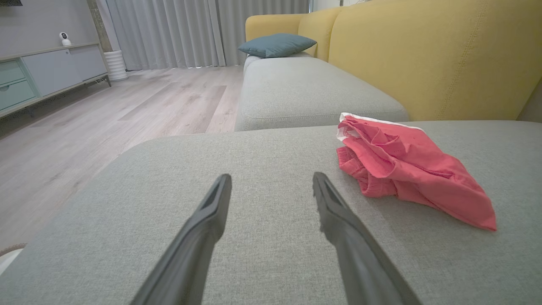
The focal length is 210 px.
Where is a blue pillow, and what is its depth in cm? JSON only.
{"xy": [277, 44], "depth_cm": 155.3}
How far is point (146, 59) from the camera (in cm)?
336.2
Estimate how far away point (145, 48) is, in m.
3.269
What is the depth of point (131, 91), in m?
2.239
